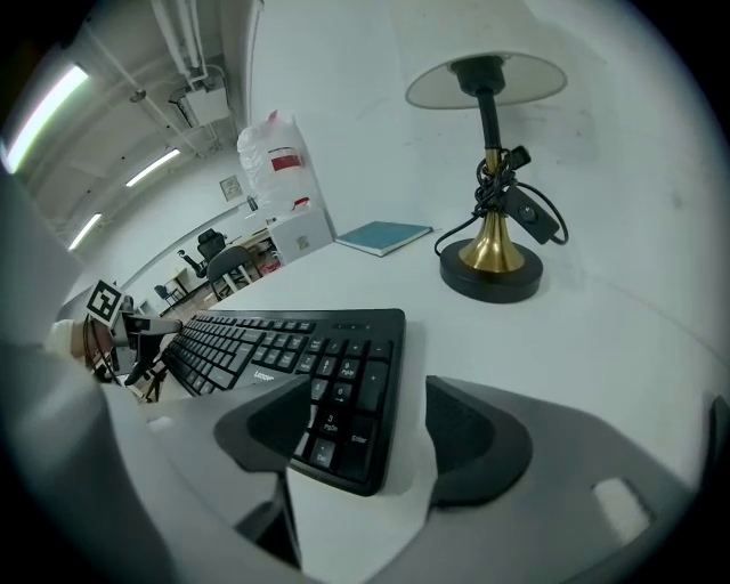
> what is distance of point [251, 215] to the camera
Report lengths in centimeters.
Around 179.2 centimeters.
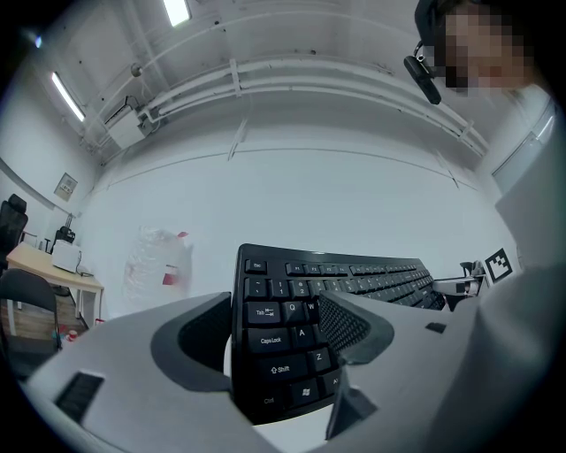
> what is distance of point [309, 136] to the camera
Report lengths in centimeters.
Around 117.2 centimeters.
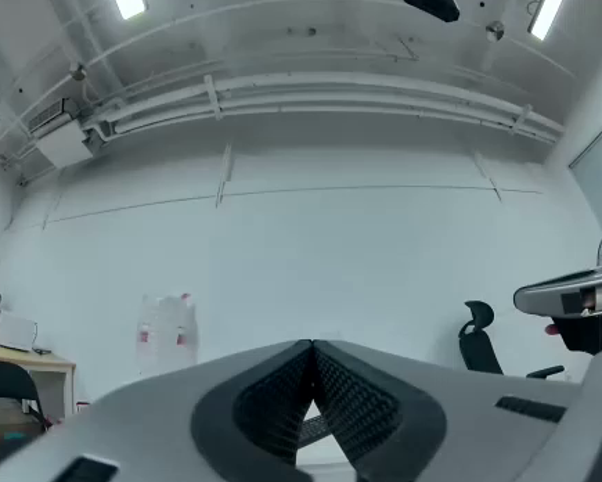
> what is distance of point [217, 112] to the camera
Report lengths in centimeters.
Around 153.6 centimeters.
